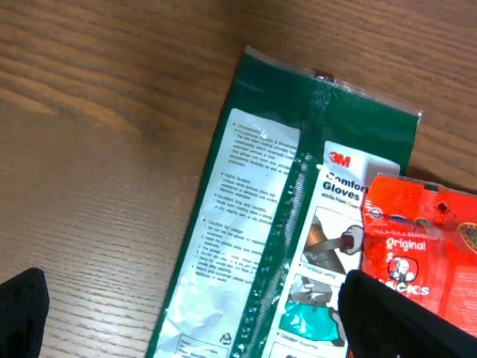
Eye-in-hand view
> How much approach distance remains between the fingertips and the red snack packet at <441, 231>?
~11.5 cm
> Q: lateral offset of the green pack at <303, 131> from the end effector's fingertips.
right: 8.2 cm
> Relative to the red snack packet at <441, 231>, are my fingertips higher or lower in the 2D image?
lower
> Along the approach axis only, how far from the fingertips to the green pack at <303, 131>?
~16.0 cm
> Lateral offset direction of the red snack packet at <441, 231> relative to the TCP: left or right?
right
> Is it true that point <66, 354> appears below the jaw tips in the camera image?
yes
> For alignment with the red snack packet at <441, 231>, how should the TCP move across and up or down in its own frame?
right: 16.8 cm; down: 6.7 cm
